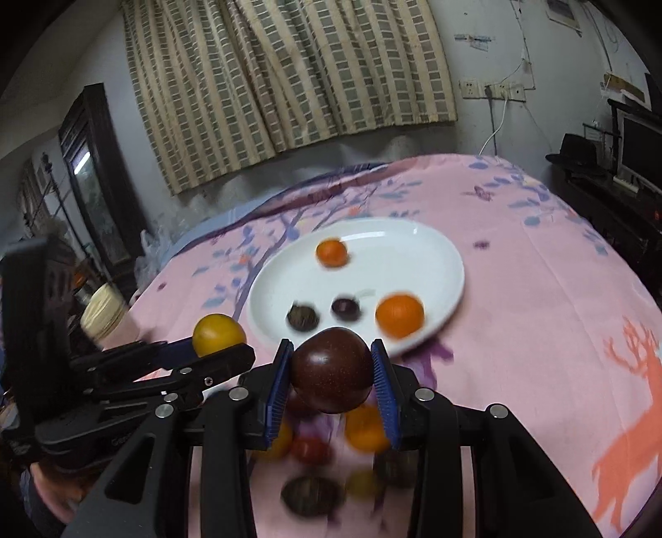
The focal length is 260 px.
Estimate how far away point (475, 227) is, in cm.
34.2
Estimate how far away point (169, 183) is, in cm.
109.4
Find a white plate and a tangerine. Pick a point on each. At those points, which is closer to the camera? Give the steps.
White plate: at (394, 255), depth: about 33.7 cm
Tangerine: at (398, 314), depth: about 21.4 cm
Compare the depths: 21.4 < 33.7
Closer to the camera: tangerine
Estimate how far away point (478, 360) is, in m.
0.192
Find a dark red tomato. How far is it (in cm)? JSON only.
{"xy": [311, 451], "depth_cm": 15.4}
